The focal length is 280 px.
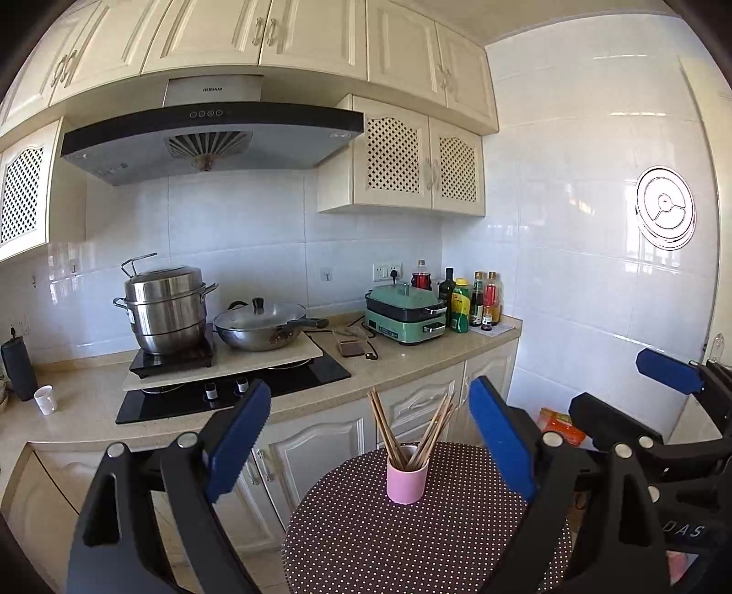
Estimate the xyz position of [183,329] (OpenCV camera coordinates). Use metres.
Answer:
(-0.548, 0.069, 0.702)

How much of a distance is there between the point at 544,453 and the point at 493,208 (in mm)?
1417

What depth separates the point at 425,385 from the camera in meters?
0.941

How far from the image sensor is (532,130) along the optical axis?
94.5 cm

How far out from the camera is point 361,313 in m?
1.406

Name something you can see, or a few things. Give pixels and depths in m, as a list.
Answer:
- round dotted worktop (412, 538): 0.388 m
- pink cup (407, 477): 0.449 m

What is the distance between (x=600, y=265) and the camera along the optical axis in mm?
828

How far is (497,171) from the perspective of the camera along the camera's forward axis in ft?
3.862

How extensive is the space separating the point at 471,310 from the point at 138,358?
135.4cm

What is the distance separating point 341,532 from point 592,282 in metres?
1.186

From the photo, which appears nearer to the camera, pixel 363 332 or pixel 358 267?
pixel 363 332

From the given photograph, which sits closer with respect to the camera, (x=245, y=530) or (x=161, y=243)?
(x=245, y=530)

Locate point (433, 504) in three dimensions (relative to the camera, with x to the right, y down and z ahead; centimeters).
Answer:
(13.6, 41.4, 46.8)

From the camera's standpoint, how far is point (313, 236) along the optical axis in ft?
4.002

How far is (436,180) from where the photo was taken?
110.6cm

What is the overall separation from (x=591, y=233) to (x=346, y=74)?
1.078 metres

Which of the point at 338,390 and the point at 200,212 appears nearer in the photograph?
the point at 338,390

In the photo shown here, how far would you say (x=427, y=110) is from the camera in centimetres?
95.2
